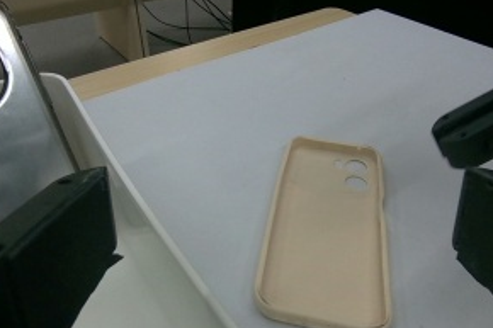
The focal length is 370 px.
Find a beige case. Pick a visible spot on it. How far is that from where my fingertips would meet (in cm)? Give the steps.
Where the fingertips would meet: pixel (286, 179), depth: about 11.4 cm
Beige case: pixel (323, 272), depth: about 24.0 cm
Forward = object depth - fingertip depth = 24.0 - 11.4 = 12.6 cm
Right of the fingertips: about 3.5 cm
Down from the fingertips: about 6.9 cm
Distance = sqrt(forward^2 + right^2 + down^2) = sqrt(12.6^2 + 3.5^2 + 6.9^2) = 14.8 cm
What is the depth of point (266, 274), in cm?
23.7
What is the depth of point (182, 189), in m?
0.293
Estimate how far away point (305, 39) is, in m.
0.532
